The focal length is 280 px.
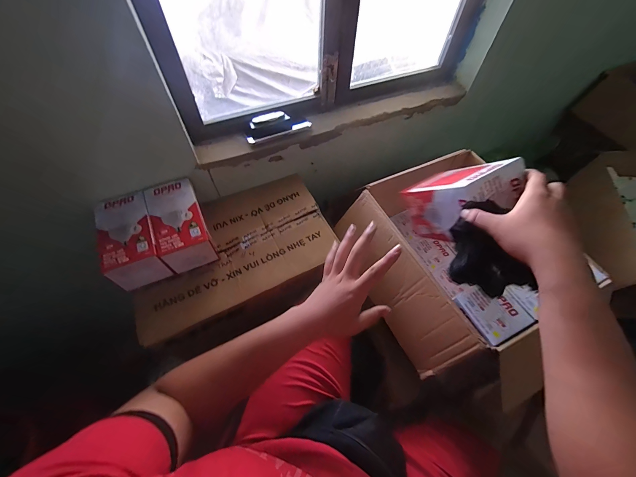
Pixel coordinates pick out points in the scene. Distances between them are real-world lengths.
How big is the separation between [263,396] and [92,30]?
0.606 metres

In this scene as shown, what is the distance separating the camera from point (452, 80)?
34.36 inches

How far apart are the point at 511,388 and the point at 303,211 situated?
0.565 meters

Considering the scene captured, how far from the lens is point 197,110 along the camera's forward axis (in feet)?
2.151

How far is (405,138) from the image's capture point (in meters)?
0.963

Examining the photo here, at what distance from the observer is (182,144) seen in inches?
23.49

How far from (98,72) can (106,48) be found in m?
0.033

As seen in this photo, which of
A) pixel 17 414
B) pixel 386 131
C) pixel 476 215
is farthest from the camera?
pixel 386 131

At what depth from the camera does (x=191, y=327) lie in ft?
1.967

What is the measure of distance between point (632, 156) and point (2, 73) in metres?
1.707

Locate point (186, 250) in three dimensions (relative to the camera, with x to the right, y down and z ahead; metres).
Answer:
(-0.277, 0.024, 0.592)

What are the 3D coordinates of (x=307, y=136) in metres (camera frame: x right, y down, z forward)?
(-0.028, -0.264, 0.732)

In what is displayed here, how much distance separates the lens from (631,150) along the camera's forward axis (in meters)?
1.086

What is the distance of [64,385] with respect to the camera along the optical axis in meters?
0.672

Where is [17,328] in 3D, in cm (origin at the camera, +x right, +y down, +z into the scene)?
(-60.4, 18.2, 56.7)

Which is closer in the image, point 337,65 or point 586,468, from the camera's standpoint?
point 586,468

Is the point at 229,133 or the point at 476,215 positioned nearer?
the point at 476,215

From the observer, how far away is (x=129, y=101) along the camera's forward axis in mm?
464

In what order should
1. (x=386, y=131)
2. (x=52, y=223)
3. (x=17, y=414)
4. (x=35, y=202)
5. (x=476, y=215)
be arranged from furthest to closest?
1. (x=386, y=131)
2. (x=17, y=414)
3. (x=52, y=223)
4. (x=35, y=202)
5. (x=476, y=215)

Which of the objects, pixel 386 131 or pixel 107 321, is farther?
pixel 386 131

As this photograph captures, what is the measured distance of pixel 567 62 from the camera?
0.942 m

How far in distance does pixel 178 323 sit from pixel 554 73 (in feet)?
4.474

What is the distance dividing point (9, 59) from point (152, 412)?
38.4cm
